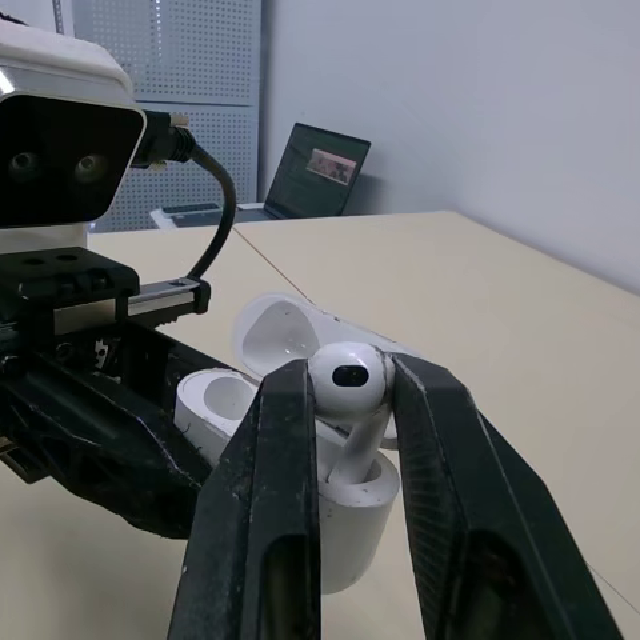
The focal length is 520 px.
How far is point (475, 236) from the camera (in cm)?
79.6
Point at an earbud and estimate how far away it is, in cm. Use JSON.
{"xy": [348, 379], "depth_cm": 9.1}
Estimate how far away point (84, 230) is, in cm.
15.7
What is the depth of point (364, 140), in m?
1.061
